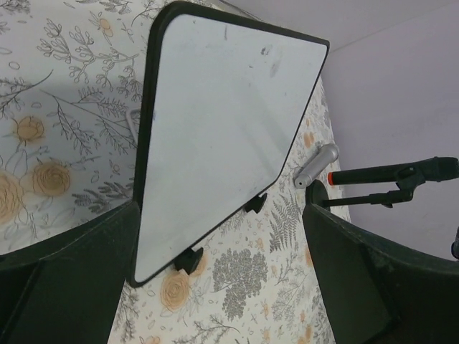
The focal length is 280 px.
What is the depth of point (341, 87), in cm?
87.9
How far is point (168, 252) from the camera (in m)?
0.25
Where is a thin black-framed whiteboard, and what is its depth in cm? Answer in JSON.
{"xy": [232, 79], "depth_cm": 20.1}
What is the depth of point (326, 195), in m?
0.66
